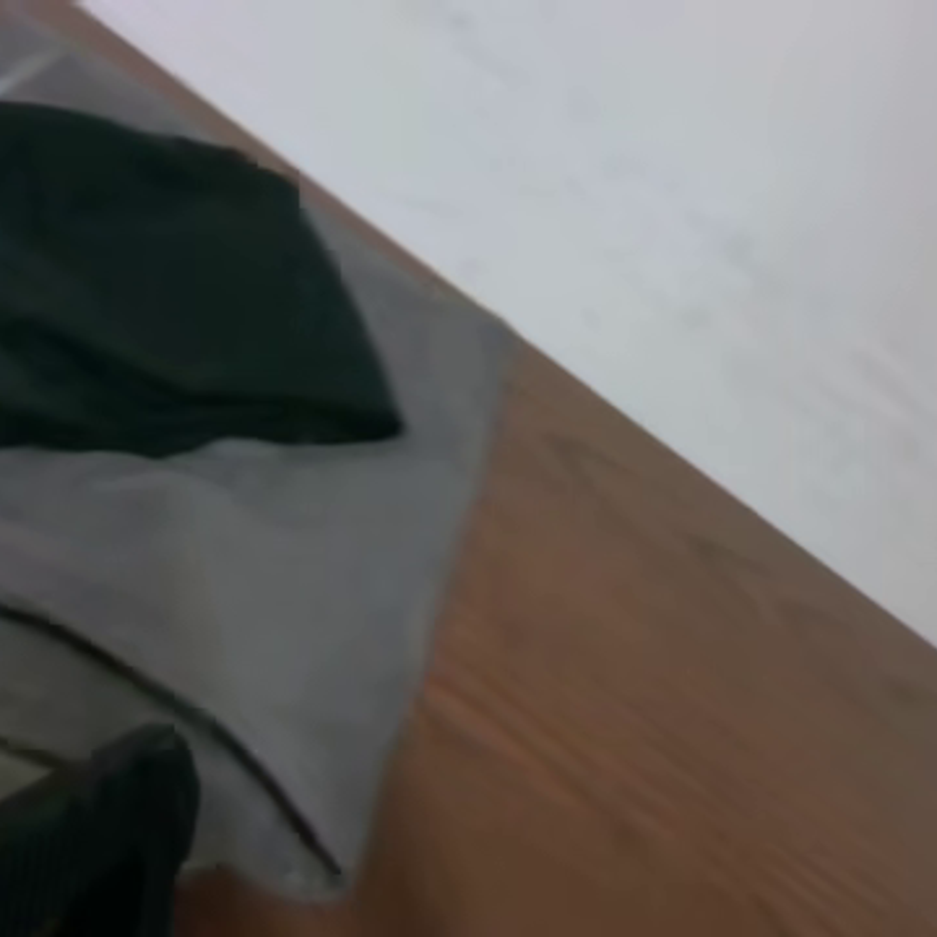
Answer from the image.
[request] What is the full left/right, up/down, forward/back move of the jaws toward the dark fabric seen at [113, 308]? Reply in plain English.
[reply] Using the gripper's own axes, the move from the fingertips to the dark fabric seen at [113, 308] is 15.0 centimetres to the left, 0.2 centimetres up and 18.5 centimetres forward.
